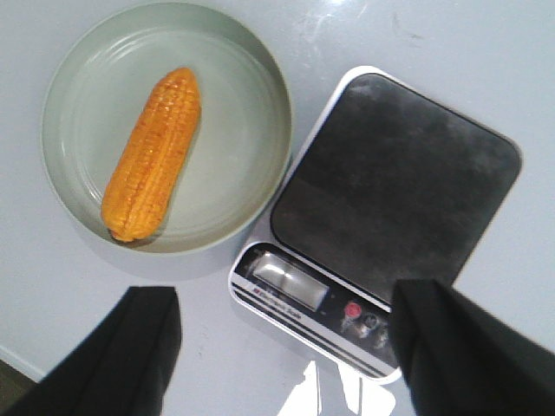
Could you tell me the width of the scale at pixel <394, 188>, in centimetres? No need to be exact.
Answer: 14 cm
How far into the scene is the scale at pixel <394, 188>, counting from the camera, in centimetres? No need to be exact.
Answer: 30 cm
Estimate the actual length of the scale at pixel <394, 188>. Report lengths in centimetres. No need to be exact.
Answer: 20 cm
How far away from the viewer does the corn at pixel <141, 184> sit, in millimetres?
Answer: 307 mm
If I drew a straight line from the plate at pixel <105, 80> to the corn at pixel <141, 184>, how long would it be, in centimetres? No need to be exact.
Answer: 11 cm
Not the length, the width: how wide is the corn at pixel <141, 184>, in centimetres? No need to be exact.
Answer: 4 cm
